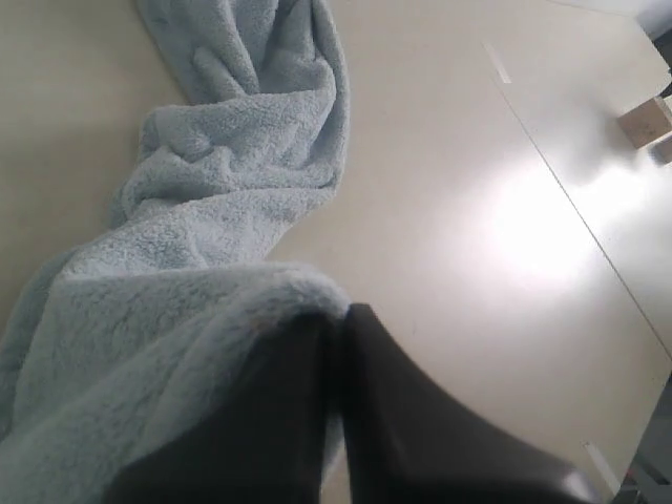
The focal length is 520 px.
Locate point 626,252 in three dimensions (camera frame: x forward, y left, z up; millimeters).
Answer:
(805, -451, -37)

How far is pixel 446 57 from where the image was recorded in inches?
29.52

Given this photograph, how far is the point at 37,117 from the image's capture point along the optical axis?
33.7cm

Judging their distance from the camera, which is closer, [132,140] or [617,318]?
[132,140]

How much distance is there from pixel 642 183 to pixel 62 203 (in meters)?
1.012

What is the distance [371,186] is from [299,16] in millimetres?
171

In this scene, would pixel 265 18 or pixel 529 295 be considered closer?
pixel 265 18

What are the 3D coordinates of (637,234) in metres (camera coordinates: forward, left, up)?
(0.867, -0.504, -0.011)

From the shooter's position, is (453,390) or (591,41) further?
(591,41)

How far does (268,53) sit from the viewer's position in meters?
0.444

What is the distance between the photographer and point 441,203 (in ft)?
1.893

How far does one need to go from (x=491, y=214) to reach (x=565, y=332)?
15.9 centimetres

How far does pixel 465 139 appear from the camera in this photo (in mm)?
675

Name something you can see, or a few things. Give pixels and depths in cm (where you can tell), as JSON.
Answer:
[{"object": "light-blue towel", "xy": [210, 200]}, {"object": "worktop", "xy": [452, 263], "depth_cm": 53.7}]

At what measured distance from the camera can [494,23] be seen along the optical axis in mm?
921

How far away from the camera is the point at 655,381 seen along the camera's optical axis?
67.6cm

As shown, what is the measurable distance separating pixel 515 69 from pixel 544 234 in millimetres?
342

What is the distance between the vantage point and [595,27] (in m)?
1.318
